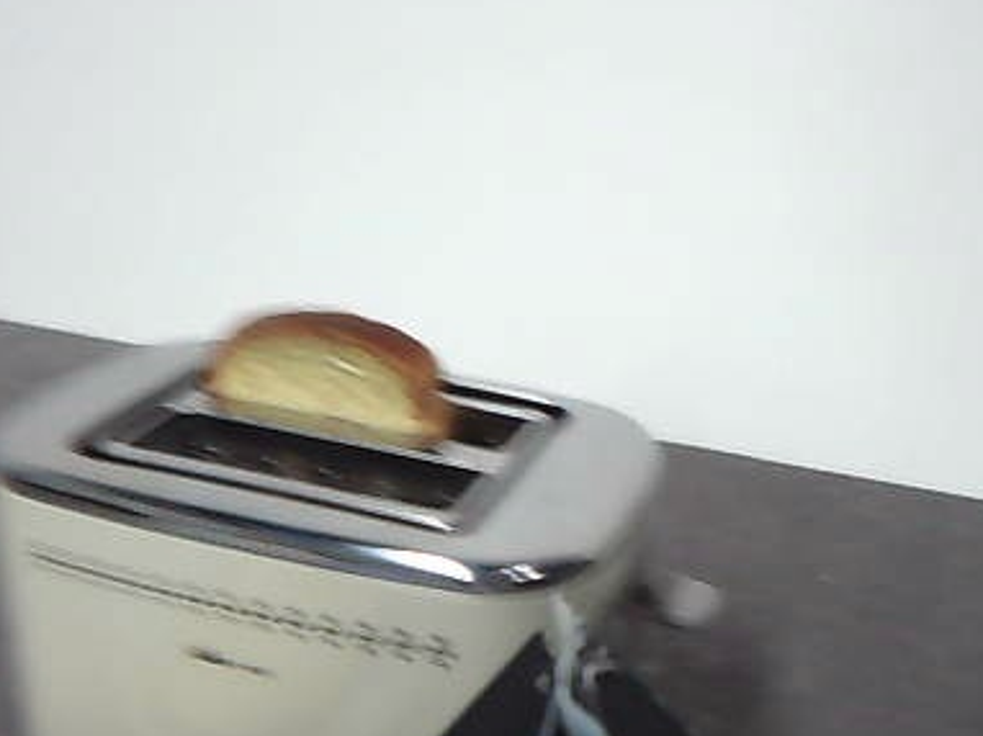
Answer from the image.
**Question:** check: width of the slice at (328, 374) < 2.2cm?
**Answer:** no

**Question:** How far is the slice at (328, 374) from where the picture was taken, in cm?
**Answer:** 45.6cm

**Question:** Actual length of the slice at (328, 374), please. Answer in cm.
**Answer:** 9.5cm

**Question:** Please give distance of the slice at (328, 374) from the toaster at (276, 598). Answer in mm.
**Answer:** 98mm

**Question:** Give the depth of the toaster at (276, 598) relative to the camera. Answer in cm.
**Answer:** 40.2cm

